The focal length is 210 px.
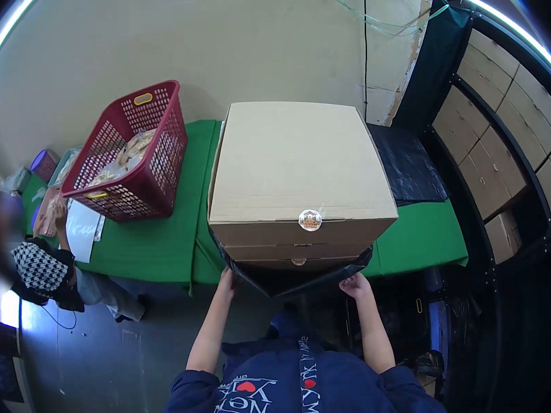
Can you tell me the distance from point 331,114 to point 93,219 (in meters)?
1.077

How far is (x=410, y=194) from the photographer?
828 mm

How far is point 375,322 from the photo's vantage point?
0.417 m

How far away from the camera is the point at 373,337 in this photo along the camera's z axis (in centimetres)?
38.8

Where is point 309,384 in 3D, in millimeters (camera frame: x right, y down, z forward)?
(52, 251, 217)

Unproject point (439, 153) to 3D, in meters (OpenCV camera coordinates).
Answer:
(0.929, -0.302, 0.893)

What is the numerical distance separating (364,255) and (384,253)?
0.864 ft

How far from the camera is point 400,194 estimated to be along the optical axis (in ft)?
2.682

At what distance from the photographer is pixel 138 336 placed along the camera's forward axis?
3.600 feet

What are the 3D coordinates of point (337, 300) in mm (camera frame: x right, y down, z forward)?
(377, 567, 1149)

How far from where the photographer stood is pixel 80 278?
23.37 inches

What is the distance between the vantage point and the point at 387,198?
12.71 inches

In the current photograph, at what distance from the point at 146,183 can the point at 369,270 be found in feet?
2.531

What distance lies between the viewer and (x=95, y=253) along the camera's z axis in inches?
25.73

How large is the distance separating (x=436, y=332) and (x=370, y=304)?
4.254ft

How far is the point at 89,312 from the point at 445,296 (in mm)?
2482

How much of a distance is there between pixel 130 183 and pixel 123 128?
59.2cm

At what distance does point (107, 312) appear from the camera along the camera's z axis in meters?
1.060
